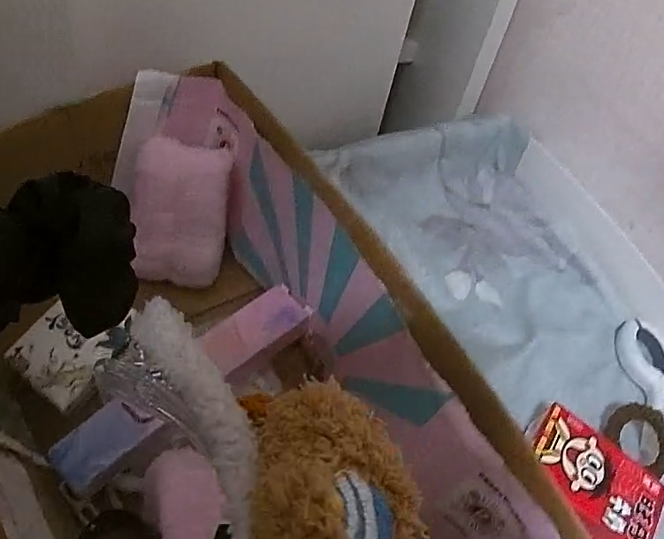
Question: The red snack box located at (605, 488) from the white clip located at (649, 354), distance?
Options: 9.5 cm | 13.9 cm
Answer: 13.9 cm

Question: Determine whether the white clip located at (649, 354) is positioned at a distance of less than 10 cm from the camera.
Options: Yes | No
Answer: No

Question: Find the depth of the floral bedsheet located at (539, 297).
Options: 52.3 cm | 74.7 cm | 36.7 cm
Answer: 36.7 cm

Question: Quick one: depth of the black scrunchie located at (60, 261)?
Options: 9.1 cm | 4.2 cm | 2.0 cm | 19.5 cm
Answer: 19.5 cm

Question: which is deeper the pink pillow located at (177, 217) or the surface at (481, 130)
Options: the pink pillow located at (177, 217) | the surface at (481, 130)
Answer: the surface at (481, 130)

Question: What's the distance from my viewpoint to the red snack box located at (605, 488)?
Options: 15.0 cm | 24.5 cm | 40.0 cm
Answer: 24.5 cm

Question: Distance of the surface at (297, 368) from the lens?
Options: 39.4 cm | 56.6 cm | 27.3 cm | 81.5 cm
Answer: 27.3 cm

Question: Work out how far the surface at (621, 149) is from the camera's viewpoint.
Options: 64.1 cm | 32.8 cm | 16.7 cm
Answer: 32.8 cm

